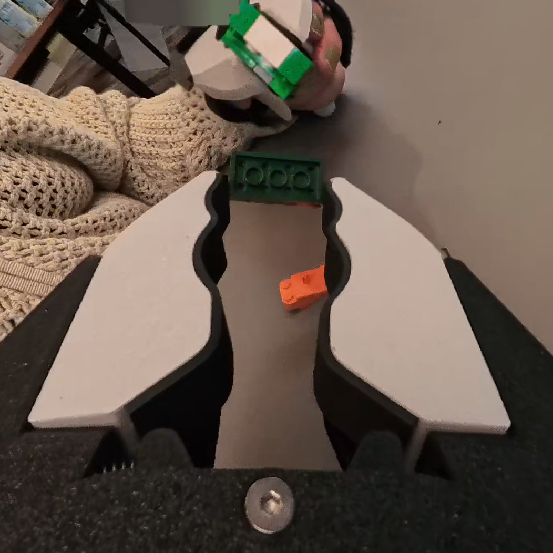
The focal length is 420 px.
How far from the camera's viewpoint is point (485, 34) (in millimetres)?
229

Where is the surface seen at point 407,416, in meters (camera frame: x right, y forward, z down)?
(0.019, 0.067, 0.020)

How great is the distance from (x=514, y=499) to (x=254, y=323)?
204mm

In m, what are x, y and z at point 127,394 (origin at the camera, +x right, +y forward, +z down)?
(-0.023, 0.068, 0.017)

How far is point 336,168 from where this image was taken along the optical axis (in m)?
0.27

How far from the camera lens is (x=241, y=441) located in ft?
0.76

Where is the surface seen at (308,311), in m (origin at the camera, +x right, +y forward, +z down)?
(0.017, 0.236, 0.016)

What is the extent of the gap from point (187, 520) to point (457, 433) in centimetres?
3.9

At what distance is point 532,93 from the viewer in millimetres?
197

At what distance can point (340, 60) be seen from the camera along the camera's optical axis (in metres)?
0.22

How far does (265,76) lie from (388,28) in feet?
0.66

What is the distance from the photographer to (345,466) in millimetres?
190

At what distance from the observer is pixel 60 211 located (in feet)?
1.01

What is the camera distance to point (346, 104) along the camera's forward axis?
287 millimetres

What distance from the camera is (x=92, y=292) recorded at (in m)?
0.08
